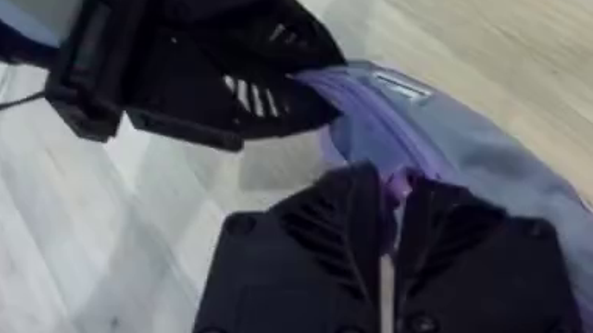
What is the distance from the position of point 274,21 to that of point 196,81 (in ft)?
0.175

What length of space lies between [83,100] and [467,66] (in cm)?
21.6

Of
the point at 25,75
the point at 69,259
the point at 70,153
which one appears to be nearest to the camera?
the point at 69,259

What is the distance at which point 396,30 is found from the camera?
1.222 ft

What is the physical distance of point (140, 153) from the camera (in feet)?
1.505

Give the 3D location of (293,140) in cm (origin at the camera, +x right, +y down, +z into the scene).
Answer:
(-0.1, -1.8, 39.0)

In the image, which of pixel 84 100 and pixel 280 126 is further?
pixel 280 126

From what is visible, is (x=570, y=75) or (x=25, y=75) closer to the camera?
(x=570, y=75)

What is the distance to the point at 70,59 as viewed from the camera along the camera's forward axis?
24.3 cm

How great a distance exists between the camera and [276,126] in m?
0.279

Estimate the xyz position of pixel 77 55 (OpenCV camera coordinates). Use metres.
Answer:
(-0.089, -0.046, 0.245)

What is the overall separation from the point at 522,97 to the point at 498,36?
4.4cm

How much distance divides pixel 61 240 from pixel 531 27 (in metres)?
0.381

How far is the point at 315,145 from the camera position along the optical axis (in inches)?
14.96

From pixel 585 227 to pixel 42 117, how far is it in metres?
0.460

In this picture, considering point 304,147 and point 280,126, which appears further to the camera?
point 304,147

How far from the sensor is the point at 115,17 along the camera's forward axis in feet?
0.821

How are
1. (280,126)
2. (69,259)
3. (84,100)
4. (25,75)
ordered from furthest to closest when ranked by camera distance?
(25,75)
(69,259)
(280,126)
(84,100)

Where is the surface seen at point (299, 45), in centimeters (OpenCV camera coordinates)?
(0.2, -6.1, 28.5)

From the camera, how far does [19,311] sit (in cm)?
47.5

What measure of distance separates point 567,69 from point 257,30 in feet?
0.576

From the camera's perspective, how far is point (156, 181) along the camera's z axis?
1.451 ft

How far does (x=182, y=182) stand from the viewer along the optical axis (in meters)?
0.429
